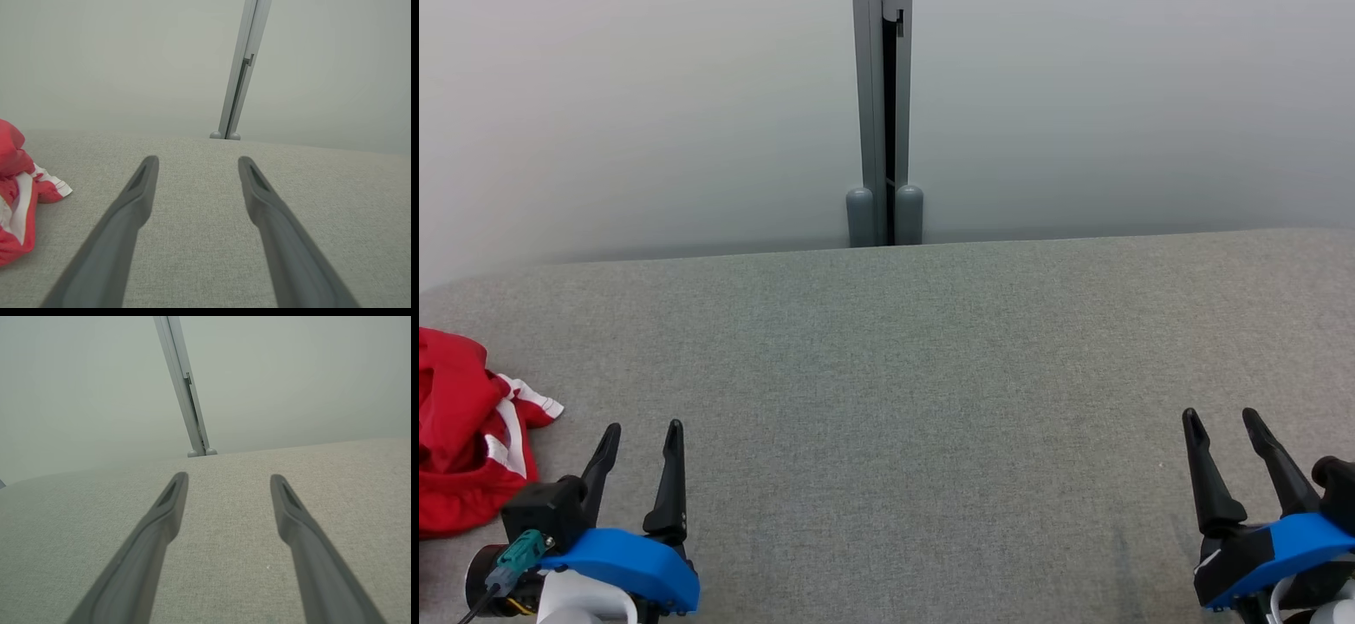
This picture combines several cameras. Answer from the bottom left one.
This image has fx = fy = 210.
Query: How much distance separates the camera from the spot at (260, 333) in mm?
Result: 520 mm
Query: what depth is the spot at (98, 360) at
Use mm.
Result: 648 mm
Query: Could you estimate how far the spot at (97, 523) is from the camera in mm?
Result: 326 mm
Query: Q: distance between the spot at (260, 333) and the spot at (98, 360) in mm?
Result: 479 mm
Query: What's farther from the viewpoint: the spot at (394, 574) or the spot at (77, 393)?
Result: The spot at (77, 393)
Query: What is the distance between the camera and the spot at (259, 368) in mm?
Result: 567 mm
Query: If I'm looking through this camera, how far away is the spot at (61, 342) in mm?
Result: 639 mm
